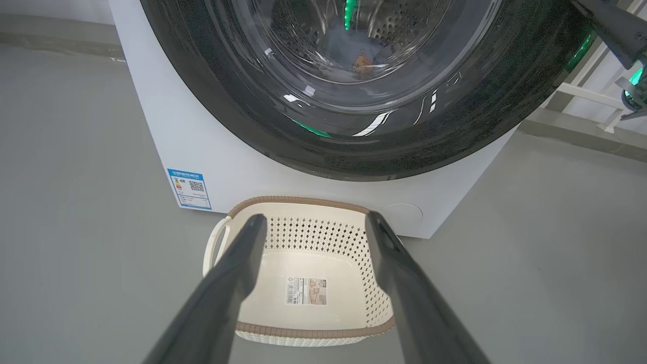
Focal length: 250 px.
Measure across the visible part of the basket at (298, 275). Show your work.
Actual size ≈ 22.4 cm
Opposite edges: (298, 197), (298, 346)
Size in pixels = 346 - 197 = 149 px
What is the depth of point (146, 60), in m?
0.313
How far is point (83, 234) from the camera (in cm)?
45.1
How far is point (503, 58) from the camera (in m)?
0.277
